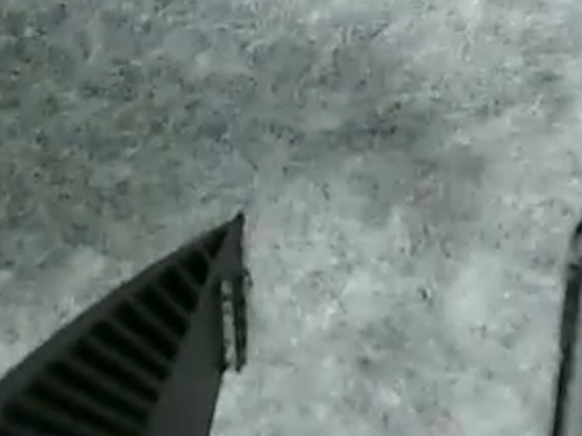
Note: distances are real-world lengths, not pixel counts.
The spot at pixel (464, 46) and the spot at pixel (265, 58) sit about 36 millimetres from each other.
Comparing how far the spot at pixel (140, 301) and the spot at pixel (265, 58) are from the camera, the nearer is the spot at pixel (140, 301).
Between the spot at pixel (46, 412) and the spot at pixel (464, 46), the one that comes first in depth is the spot at pixel (46, 412).
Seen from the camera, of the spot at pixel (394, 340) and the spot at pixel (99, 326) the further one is the spot at pixel (394, 340).
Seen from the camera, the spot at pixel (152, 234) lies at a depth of 162 millimetres.
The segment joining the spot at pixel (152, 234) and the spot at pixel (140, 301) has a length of 46 millimetres.
